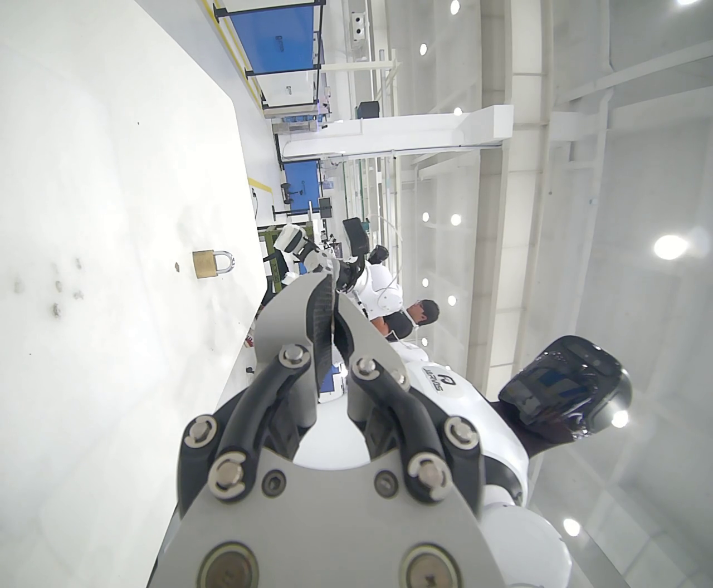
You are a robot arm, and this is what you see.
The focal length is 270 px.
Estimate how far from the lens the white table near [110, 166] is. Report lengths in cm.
25.8 cm
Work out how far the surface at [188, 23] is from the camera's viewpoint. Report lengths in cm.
201.1 cm
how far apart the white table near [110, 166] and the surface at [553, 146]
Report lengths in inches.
160.9 in
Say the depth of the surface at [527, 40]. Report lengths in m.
2.732 m
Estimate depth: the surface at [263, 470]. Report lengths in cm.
6.2 cm
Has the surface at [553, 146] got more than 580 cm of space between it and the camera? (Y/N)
N
